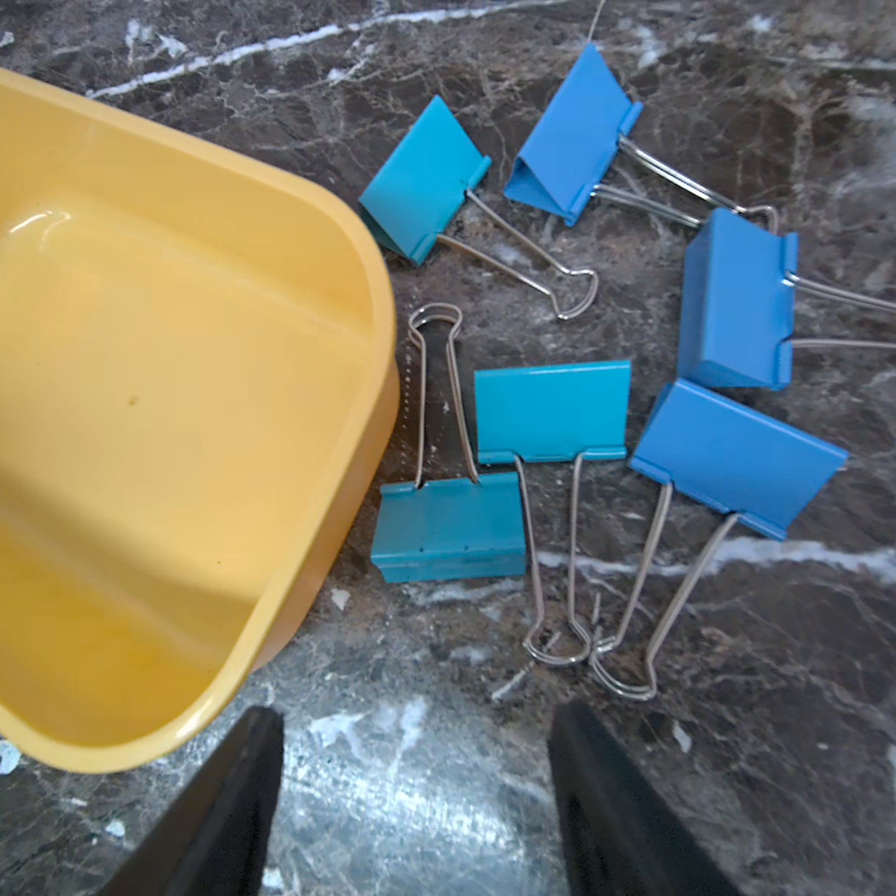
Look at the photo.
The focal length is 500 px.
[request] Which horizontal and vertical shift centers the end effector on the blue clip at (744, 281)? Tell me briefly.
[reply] Just 4 inches right and 2 inches up.
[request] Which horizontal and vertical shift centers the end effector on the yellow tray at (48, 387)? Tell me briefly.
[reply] Just 7 inches left and 0 inches up.
